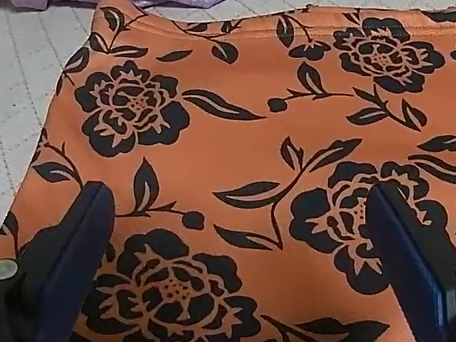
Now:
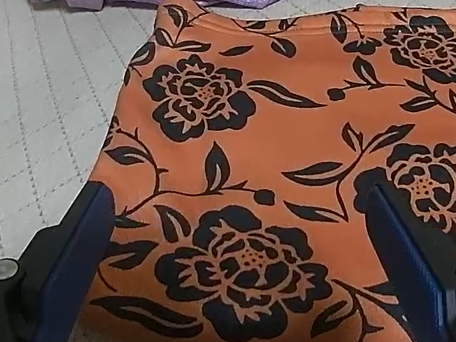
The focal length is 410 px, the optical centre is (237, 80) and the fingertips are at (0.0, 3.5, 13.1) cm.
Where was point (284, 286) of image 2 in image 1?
[208, 321]
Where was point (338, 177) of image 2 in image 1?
[274, 198]
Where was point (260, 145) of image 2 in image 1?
[192, 162]
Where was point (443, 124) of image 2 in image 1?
[393, 139]
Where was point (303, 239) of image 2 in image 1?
[232, 268]
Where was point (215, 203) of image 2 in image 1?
[141, 225]
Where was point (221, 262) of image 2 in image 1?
[143, 292]
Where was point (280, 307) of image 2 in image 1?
out of view
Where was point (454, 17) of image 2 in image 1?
[411, 19]
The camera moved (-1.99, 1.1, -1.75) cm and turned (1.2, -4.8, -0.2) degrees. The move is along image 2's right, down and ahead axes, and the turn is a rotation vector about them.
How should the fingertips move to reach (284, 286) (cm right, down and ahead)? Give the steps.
Match in image 1: (208, 321)
Lens distortion: too large to triangulate
Estimated depth: about 15.8 cm
Right of the camera: about 2.0 cm
Down from the camera: about 8.8 cm
From the fingertips = (right, down, depth) - fingertips = (2.0, 8.8, 15.8) - (0.0, 3.5, 13.1) = (2.0, 5.3, 2.7) cm
Between the fingers? no
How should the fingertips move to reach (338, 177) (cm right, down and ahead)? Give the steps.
Match in image 1: (274, 198)
Lens distortion: small
Corrected for the turn = (274, 198) rotated by (-1.2, 4.8, 0.2) degrees = (309, 209)
Parallax in y = 209 - 177 = 32 px
Pixels from centre = 209 - 80 = 129 px
Depth = (focal length * move down - pixels from centre * move ahead) / parallax = (410 * 1.1 - 129 * (-1.75)) / 32 = (451 - (-225.75)) / 32 = 676.75 / 32 = 21.1 cm
Right of the camera: about 5.5 cm
Down from the camera: about 5.2 cm
From the fingertips = (right, down, depth) - fingertips = (5.5, 5.2, 21.1) - (0.0, 3.5, 13.1) = (5.5, 1.7, 8.0) cm
Between the fingers? no
